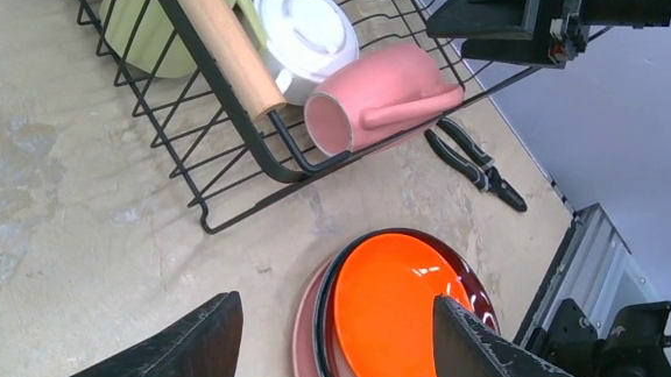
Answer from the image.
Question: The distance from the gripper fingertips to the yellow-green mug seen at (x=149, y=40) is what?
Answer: approx. 27.6 cm

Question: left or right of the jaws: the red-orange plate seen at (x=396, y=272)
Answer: right

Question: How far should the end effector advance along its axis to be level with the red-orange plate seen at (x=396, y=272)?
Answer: approx. 18.4 cm

